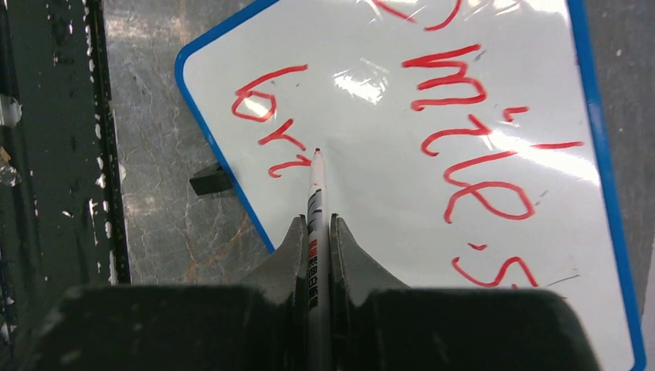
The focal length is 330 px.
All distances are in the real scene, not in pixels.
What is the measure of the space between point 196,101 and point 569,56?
0.667ft

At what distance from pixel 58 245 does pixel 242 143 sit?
0.14 m

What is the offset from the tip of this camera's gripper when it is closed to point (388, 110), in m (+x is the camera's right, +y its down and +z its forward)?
(0.036, -0.058, 0.032)

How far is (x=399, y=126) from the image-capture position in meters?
0.18

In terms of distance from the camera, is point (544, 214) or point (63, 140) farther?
point (63, 140)

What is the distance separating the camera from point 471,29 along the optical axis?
0.509ft

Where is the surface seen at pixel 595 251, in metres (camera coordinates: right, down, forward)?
(0.148, 0.036, 0.182)

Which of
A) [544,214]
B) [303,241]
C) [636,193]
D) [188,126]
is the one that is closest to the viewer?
[303,241]

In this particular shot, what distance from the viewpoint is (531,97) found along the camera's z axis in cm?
16.0

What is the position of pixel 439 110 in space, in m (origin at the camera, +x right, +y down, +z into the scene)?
(0.059, -0.040, 0.175)

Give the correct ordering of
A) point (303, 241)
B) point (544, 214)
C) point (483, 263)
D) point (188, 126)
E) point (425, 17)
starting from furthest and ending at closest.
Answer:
point (188, 126) → point (483, 263) → point (544, 214) → point (425, 17) → point (303, 241)

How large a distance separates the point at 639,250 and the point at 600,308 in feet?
1.43

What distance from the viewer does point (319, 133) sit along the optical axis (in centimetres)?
19.9

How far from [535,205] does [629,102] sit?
405 millimetres

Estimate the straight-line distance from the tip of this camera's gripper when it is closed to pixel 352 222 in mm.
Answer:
72

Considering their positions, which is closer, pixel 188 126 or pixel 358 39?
pixel 358 39

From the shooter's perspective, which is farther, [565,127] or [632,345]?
[632,345]

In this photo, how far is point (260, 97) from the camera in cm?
20.0

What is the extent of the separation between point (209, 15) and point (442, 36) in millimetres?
164

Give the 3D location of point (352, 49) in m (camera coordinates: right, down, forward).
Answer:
(0.014, -0.072, 0.174)

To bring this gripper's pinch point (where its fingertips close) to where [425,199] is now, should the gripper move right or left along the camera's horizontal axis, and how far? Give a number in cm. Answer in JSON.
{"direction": "right", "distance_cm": 6.1}

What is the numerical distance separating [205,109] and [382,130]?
0.11 metres

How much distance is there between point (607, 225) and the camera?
0.572 feet

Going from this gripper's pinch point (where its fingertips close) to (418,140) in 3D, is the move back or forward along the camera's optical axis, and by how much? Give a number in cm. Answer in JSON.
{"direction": "forward", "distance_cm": 3.5}

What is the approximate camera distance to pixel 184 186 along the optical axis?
24.2 cm

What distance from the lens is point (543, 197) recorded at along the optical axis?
17.8 centimetres

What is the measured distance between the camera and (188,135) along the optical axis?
0.784 feet
